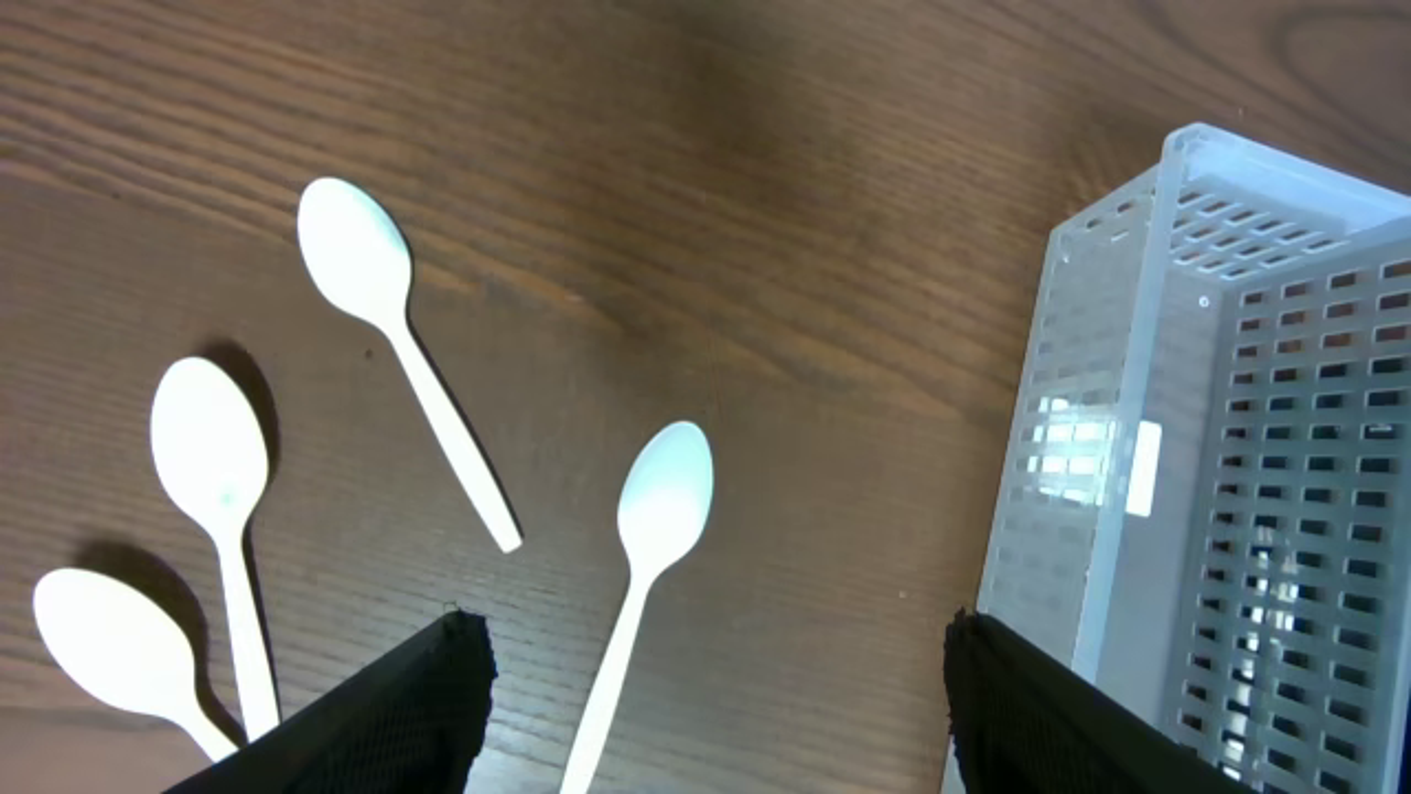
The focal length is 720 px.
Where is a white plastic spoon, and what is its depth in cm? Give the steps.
Position in the image: (349, 239)
Opposite edges: (315, 182), (516, 545)
Apparent size = sqrt((516 - 315)^2 + (545 - 182)^2) = 415 px
Real size ≈ 16.9 cm
Distance = focal length * real size / apparent size = 720 * 16.9 / 415 = 29.3 cm
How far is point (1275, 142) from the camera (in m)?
0.376
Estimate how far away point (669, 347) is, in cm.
31.1
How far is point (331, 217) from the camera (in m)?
0.288
